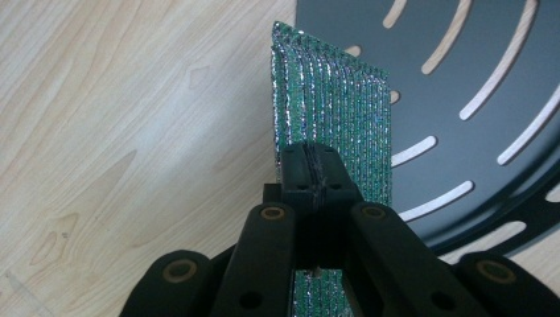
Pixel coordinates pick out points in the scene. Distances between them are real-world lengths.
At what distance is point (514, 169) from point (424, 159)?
0.194 ft

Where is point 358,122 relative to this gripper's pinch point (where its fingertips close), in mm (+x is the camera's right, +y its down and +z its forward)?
(34, -28, 47)

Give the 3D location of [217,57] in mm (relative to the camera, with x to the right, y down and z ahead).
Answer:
(-45, -72, 205)

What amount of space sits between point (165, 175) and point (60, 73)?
0.368ft

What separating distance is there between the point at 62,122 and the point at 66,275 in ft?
0.406

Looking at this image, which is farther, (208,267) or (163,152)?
(163,152)

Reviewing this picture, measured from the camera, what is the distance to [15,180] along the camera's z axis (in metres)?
0.228

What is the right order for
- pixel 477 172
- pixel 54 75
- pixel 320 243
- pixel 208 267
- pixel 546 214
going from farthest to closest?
pixel 54 75, pixel 477 172, pixel 546 214, pixel 320 243, pixel 208 267

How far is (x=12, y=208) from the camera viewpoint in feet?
0.755

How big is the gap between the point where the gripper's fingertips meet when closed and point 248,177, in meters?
0.102

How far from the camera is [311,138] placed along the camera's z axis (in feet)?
0.416

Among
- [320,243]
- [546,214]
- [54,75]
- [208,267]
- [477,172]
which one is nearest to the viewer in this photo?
[208,267]

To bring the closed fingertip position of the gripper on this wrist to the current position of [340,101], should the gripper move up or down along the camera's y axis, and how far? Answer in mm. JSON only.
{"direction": "up", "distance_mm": 36}

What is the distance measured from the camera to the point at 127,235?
223 mm

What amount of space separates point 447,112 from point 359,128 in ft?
0.251

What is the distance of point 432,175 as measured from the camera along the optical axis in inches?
7.77

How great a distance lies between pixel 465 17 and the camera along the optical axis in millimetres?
187

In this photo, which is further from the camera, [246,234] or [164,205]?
[164,205]

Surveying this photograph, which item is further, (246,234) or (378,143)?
(378,143)

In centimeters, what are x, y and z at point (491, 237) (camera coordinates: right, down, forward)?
(14.8, 5.5, 19.9)

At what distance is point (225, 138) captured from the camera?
20.9cm

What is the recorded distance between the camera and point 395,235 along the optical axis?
0.214ft

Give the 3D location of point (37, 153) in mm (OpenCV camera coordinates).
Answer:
(-191, -4, 224)

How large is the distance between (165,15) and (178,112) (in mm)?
70

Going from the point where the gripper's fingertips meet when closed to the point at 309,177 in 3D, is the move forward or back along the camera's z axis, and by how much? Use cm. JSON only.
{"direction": "back", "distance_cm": 2.5}

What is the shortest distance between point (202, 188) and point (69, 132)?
4.46 inches

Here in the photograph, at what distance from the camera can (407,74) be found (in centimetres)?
19.3
